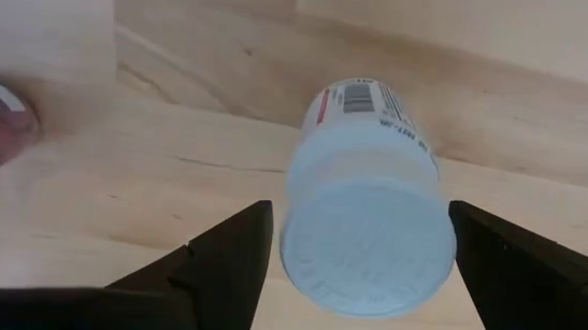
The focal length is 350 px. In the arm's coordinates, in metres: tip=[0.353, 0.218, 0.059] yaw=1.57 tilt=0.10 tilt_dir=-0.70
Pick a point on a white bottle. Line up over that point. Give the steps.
White bottle: at (369, 247)
Where the gripper would land: (364, 213)
Offset right in the picture ≈ 0.001 m
Offset up in the picture ≈ 0.006 m, after correcting for the viewing angle (in raw pixels, the point is below the landing spot)
Picture right, in the arm's axes = (cos(yaw), sin(yaw)) = (cos(1.57), sin(1.57)) = (0.001, 1.000)
Picture up, in the arm's axes = (-sin(yaw), cos(yaw)) = (-1.000, 0.001)
Move = offset right * picture right + offset up * picture up = 0.001 * (0.001, 1.000) + 0.006 * (-1.000, 0.001) = (-0.006, 0.001) m
Goal = tip + move = (0.353, 0.218) + (-0.006, 0.001) = (0.347, 0.219) m
Distance to move = sqrt((-0.006)^2 + 0.001^2) = 0.006 m
Lined up already (within 0.02 m)? 0.006 < 0.02, so yes
